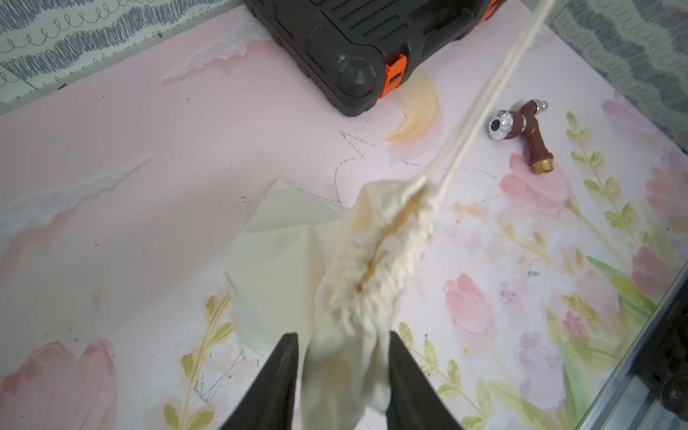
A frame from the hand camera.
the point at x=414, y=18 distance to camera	33.8 centimetres
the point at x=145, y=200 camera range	30.0 centimetres
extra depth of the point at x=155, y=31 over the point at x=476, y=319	7.9 centimetres
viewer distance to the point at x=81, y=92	32.9 centimetres
